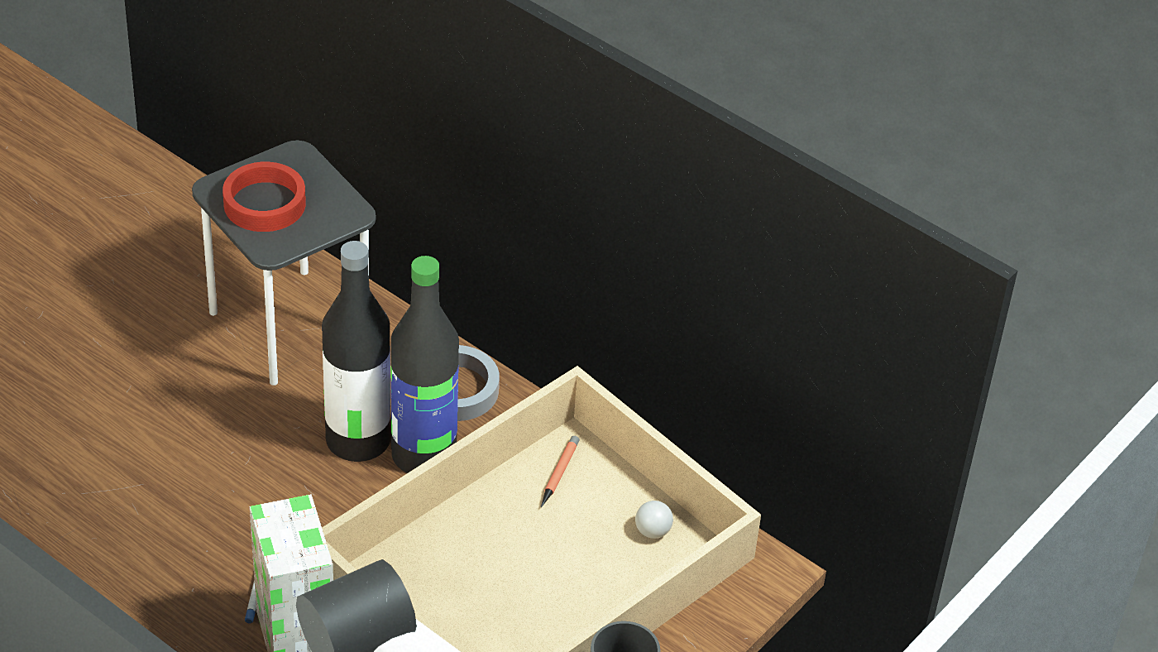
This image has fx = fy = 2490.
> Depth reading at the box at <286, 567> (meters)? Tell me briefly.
Maybe 2.54m.
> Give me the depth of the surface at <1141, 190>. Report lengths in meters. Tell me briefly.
About 4.43m.
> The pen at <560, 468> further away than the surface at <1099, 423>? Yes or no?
No
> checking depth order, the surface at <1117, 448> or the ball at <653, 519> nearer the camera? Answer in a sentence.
The surface at <1117, 448> is closer.
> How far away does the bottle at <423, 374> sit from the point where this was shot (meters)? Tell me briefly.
2.75m, roughly.
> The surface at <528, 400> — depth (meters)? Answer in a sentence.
It's about 2.86m away.
